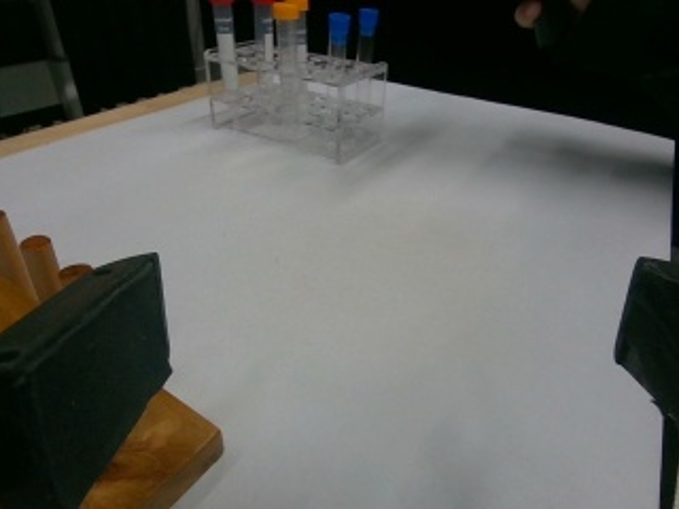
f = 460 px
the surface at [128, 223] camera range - 0.318 m
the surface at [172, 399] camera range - 0.184 m
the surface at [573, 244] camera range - 0.313 m
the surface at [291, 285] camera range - 0.269 m
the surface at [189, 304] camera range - 0.252 m
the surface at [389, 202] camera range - 0.355 m
